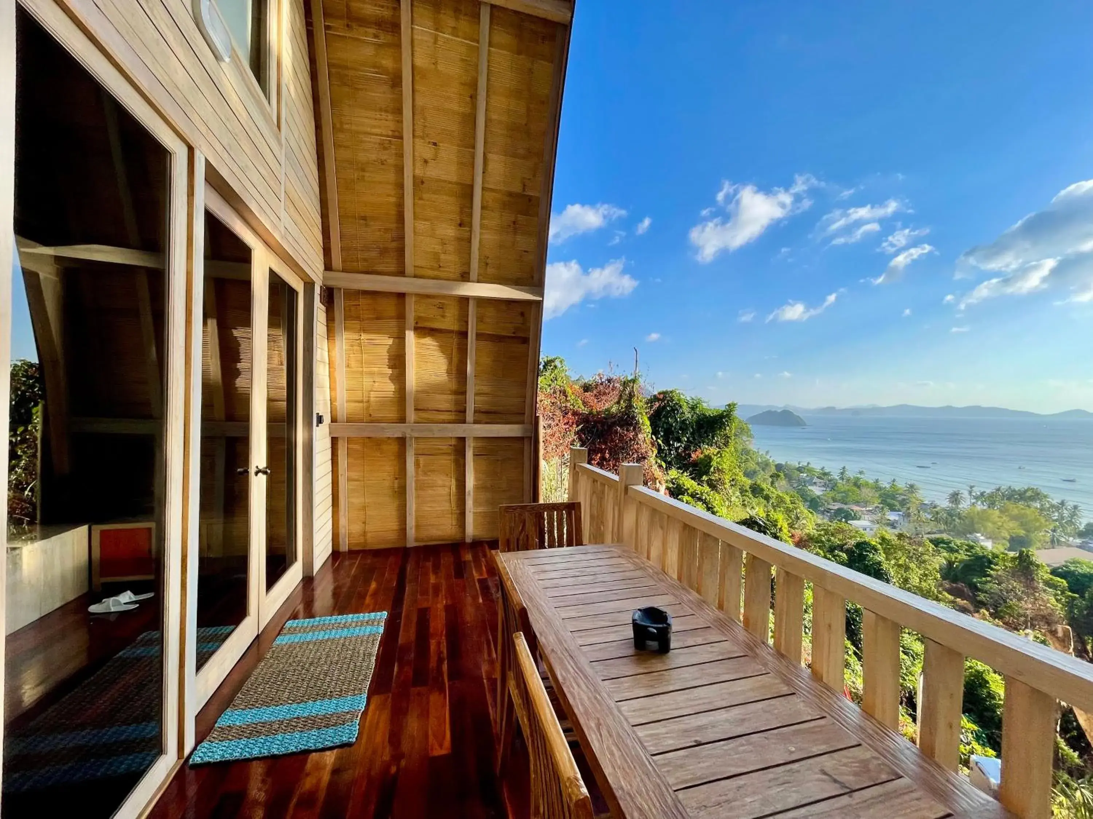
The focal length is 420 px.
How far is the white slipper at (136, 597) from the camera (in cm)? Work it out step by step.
Opposite edges: (113, 596), (154, 596)
True span across the line of sight: about 13.6 cm
Span in pixels = 154 - 113 = 41 px
Distance from the camera = focal length * true span / span in pixels = 420 * 13.6 / 41 = 139.3 cm
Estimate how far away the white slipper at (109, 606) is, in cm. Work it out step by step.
Opposite edges: (87, 610), (137, 605)
True span across the line of sight: about 16.1 cm
Span in pixels = sqrt((137 - 87)^2 + (610 - 605)^2) = 50 px
Distance from the camera = focal length * true span / span in pixels = 420 * 16.1 / 50 = 135.2 cm
